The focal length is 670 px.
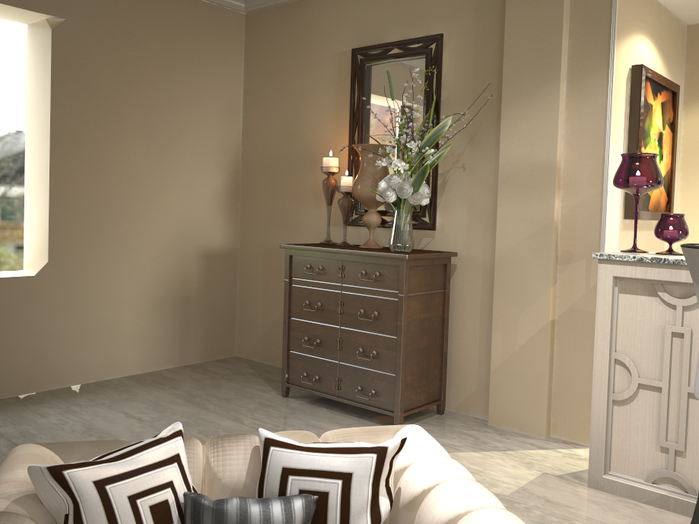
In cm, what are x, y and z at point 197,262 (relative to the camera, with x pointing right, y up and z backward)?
(-95, 0, -423)

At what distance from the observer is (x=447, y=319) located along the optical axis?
333cm

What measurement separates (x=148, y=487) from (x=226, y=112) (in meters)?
3.52

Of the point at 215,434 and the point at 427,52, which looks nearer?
the point at 215,434

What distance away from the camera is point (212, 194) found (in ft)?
14.0

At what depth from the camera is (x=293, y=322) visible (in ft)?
11.6

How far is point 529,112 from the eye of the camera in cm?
303

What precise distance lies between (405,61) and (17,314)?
7.81ft

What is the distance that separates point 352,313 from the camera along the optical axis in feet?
10.7

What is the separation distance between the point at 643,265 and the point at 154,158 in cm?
276

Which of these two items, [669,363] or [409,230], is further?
[409,230]

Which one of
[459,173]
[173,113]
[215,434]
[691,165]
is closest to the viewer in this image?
[215,434]

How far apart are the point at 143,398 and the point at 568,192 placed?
2.32 m

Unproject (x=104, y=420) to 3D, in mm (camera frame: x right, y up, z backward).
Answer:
(-1122, -724, -3121)

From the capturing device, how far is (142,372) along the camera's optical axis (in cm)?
400

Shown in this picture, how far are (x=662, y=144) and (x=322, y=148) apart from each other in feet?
5.98

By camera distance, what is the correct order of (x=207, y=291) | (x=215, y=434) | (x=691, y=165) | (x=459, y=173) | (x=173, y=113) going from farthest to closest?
(x=207, y=291)
(x=173, y=113)
(x=691, y=165)
(x=459, y=173)
(x=215, y=434)

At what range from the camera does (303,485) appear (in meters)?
1.16

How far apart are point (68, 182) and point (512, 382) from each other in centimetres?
248

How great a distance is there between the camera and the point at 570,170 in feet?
9.76

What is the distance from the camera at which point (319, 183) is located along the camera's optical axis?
3973mm

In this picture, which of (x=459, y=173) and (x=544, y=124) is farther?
(x=459, y=173)

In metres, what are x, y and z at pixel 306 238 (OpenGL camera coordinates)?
(-0.26, 0.14, -4.06)
